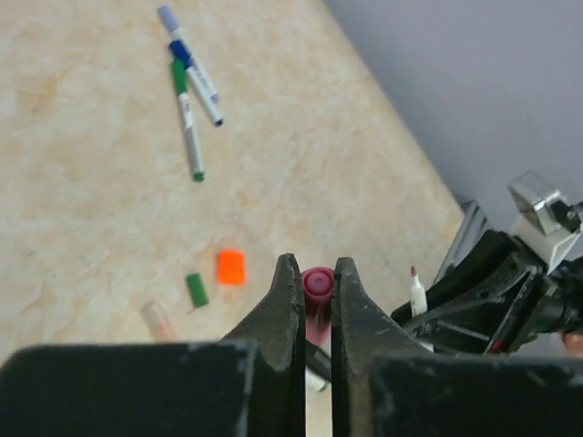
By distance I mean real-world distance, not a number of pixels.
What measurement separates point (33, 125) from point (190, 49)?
209mm

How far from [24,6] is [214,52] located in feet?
0.65

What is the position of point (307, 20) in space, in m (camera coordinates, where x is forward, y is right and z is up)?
(0.694, 0.026, 0.322)

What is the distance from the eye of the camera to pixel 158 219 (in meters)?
0.41

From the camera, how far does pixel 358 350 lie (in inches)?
2.87

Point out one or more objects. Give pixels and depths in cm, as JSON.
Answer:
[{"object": "red cap", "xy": [319, 281], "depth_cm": 11.9}]

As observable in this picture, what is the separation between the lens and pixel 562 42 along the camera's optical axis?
63.7cm

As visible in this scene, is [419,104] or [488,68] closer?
[488,68]

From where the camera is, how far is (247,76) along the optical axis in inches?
21.82

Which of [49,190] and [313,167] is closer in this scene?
[49,190]

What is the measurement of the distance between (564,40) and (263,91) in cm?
47.9

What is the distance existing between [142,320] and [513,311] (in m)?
0.31

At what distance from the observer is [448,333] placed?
1.192ft

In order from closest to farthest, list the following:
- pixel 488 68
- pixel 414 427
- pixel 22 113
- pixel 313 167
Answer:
pixel 414 427, pixel 22 113, pixel 313 167, pixel 488 68

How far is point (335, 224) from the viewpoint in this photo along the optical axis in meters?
0.56

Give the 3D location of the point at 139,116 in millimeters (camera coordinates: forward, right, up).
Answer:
(432, -149, 100)

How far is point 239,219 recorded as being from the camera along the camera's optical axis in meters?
0.46

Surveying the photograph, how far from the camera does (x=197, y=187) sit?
1.459 feet
